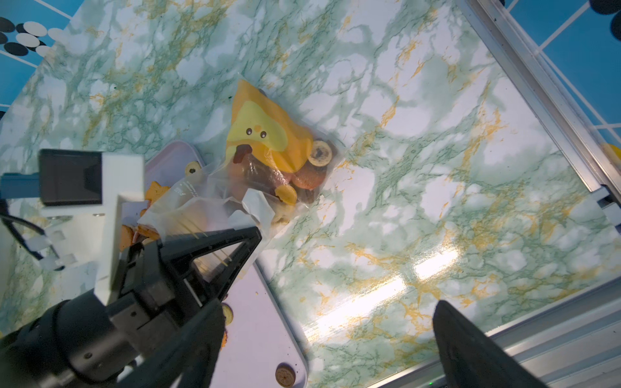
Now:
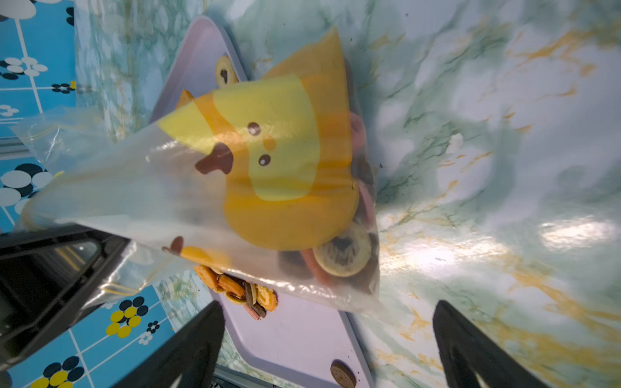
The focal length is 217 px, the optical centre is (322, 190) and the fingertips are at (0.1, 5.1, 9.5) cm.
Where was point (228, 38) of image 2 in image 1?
[197, 152]
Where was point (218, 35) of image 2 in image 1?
[188, 149]
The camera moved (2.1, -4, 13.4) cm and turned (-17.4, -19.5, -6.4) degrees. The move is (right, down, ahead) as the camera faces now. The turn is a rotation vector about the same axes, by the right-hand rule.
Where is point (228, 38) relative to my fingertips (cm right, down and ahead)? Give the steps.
In image 1: (197, 152)
Lens distortion: small
Corrected for the turn = (197, 152) rotated by (17.4, 19.5, 6.4) degrees = (283, 77)
Shift in x = 283 - 228 = 55 px
Pixels from centre = 283 - 322 = -39 px
Depth = (focal length * move right - pixels from centre * move ahead) / shift = (217 * 2.1 - (-39) * 13.4) / 55 = (455.7 - (-522.6)) / 55 = 978.3 / 55 = 17.8 cm
Right of the camera ~ -7.7 cm
Down from the camera ~ -11.7 cm
Offset = (right, down, depth) - fingertips = (-7.7, -11.7, 17.8) - (0.1, 5.1, 9.5) = (-7.8, -16.8, 8.3) cm
Between the fingers? no
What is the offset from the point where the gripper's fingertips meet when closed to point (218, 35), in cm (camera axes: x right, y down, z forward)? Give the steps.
In image 1: (188, 149)
Lens distortion: small
Corrected for the turn = (188, 149) rotated by (17.4, 19.5, 6.4) degrees = (275, 74)
Shift in x = 275 - 218 = 57 px
Pixels from centre = 275 - 322 = -47 px
Depth = (focal length * move right - pixels from centre * move ahead) / shift = (217 * 2.1 - (-47) * 13.4) / 57 = (455.7 - (-629.8)) / 57 = 1085.5 / 57 = 19.0 cm
Right of the camera ~ -9.3 cm
Down from the camera ~ -12.7 cm
Offset = (right, down, depth) - fingertips = (-9.3, -12.7, 19.0) - (0.1, 5.1, 9.5) = (-9.4, -17.8, 9.5) cm
Between the fingers? no
